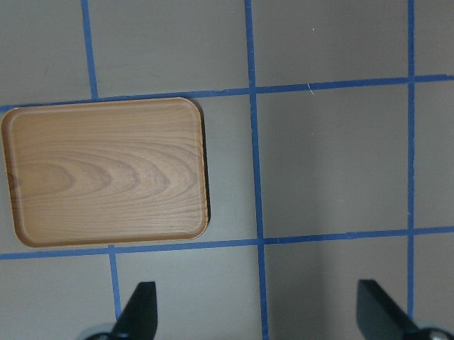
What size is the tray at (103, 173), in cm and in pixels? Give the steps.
Physical size ≈ 31.0 cm
Opposite edges: (8, 178), (205, 167)
Size in pixels = sqrt((205 - 8)^2 + (178 - 167)^2) = 197 px
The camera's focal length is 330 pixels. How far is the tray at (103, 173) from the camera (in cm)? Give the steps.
Distance = focal length * physical size / size in pixels = 330 * 31.0 / 197 = 51.9 cm
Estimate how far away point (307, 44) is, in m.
0.489
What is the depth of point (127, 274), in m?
0.537
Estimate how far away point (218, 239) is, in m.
0.529
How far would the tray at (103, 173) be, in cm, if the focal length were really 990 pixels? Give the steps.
Distance = focal length * physical size / size in pixels = 990 * 31.0 / 197 = 155.8 cm
